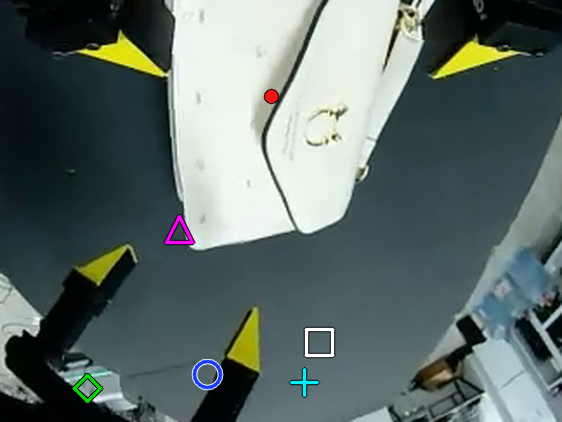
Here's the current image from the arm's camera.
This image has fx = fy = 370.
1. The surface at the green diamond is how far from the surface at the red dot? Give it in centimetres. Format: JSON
{"result_cm": 212.7}
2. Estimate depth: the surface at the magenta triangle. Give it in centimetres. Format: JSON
{"result_cm": 33.5}
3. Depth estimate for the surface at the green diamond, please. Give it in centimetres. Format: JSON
{"result_cm": 168.9}
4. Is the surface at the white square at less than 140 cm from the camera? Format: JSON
{"result": true}
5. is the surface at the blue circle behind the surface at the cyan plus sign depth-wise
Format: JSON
{"result": false}
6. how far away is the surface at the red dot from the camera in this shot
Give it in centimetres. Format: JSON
{"result_cm": 20.6}
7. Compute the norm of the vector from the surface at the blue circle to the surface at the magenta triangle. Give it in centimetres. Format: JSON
{"result_cm": 36.6}
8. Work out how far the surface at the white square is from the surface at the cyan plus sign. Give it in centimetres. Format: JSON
{"result_cm": 21.7}
